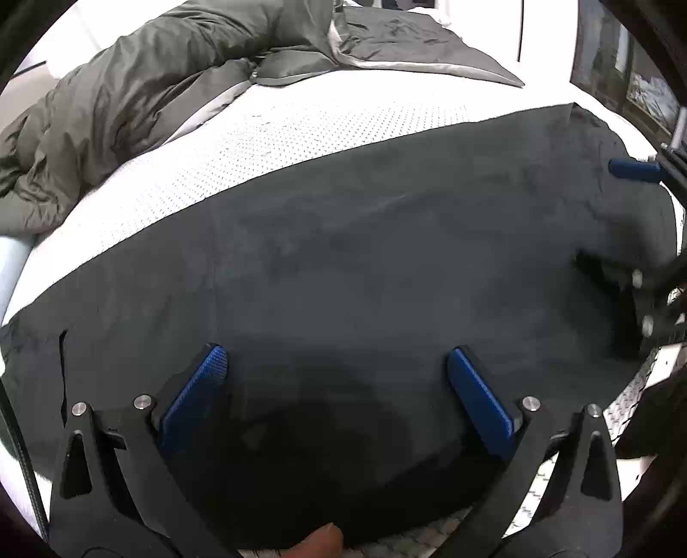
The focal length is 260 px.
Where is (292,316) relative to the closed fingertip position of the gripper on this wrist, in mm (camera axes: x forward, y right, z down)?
(7, -23, -14)

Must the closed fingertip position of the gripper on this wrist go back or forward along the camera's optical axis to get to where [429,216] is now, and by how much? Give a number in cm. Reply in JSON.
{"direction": "forward", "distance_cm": 3.6}

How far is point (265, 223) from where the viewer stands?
0.594 feet

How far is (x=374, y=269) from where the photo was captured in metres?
0.148

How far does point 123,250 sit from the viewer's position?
189 mm

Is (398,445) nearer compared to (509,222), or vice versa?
(398,445)

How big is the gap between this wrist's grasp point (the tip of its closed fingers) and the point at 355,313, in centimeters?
2.0

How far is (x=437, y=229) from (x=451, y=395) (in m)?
0.101

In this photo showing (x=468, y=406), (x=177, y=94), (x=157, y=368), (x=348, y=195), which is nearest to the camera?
(x=468, y=406)

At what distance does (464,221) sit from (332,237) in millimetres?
89

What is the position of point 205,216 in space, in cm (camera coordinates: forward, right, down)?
(19.7, -10.8, -5.0)

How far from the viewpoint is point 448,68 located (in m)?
0.436

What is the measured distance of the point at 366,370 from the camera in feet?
0.384

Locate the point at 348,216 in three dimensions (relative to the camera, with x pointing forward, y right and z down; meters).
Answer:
(0.175, 0.008, -0.042)

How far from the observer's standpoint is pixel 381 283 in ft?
0.466

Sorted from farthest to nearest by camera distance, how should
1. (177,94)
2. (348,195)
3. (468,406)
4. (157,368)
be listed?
(177,94) → (348,195) → (157,368) → (468,406)

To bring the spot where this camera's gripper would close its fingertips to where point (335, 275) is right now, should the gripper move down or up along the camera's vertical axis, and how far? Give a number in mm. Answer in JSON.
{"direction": "up", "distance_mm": 36}

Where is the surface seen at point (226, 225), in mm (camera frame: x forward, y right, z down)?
(186, -82, -39)

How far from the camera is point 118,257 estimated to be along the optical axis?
184mm

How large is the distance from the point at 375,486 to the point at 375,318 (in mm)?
81

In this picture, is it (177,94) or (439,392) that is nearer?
(439,392)

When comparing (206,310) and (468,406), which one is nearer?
(468,406)

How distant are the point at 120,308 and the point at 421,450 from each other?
214mm

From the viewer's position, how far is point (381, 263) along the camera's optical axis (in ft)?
0.491

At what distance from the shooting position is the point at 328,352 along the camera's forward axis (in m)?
0.124

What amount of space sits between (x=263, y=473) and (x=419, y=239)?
15.2cm

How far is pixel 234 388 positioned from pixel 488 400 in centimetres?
11.2
